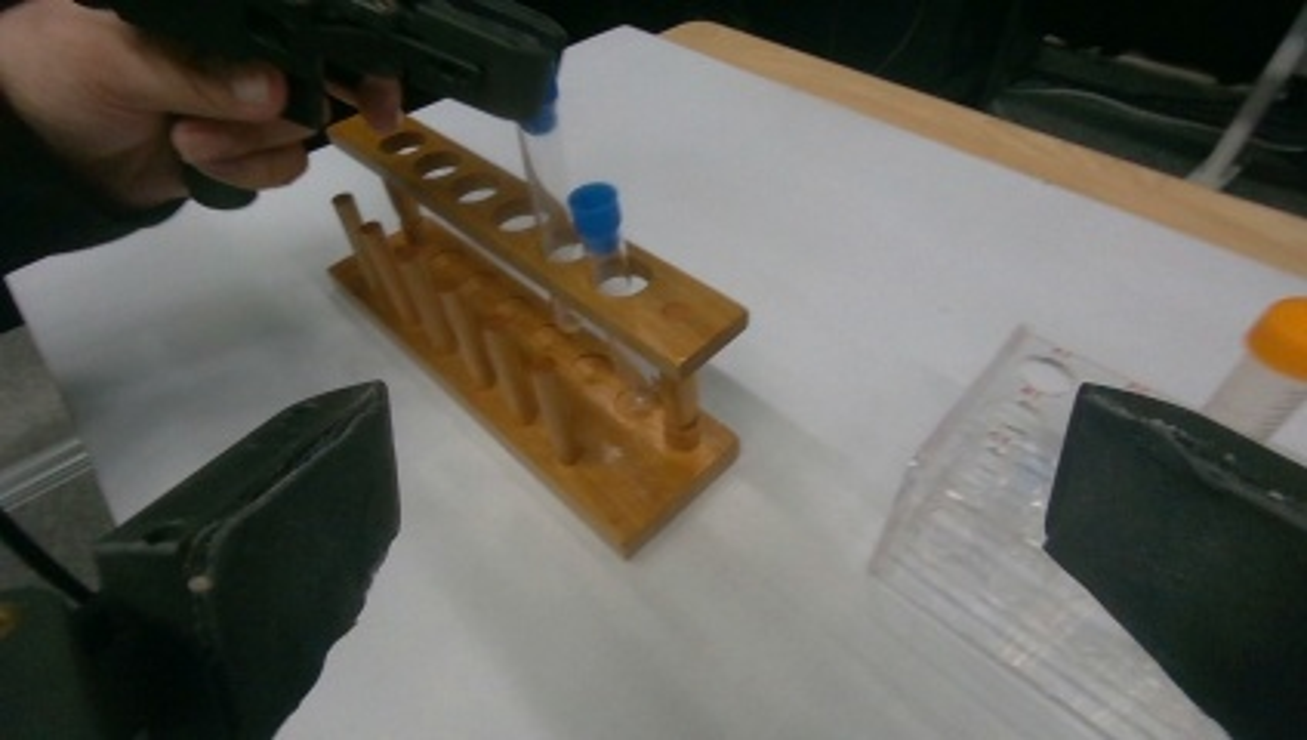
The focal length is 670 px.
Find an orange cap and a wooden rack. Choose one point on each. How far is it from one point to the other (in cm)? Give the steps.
Orange cap: at (1277, 334), depth ≈ 16.4 cm
Wooden rack: at (587, 427), depth ≈ 28.5 cm
Offset across the image ≈ 18.4 cm
Depth offset = 28.5 - 16.4 = 12.1 cm
Total distance = √(offset across the image² + depth offset²) = √(18.4² + 12.1²) = 22.0 cm
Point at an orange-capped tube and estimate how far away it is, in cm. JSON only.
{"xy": [1259, 396], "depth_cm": 17.3}
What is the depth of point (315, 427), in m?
0.075
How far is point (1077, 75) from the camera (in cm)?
178.6
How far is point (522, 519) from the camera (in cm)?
27.3
